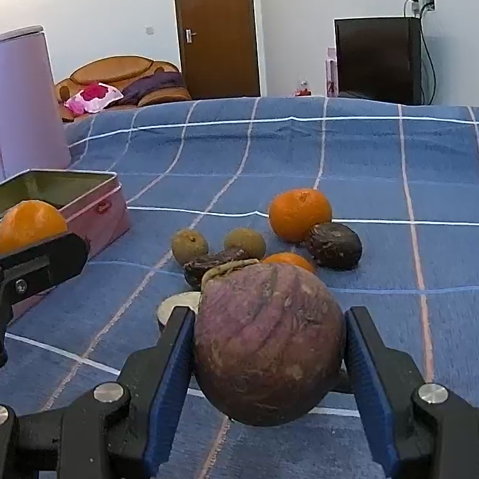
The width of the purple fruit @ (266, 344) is 4 centimetres.
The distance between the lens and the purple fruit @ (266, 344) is 9 centimetres.
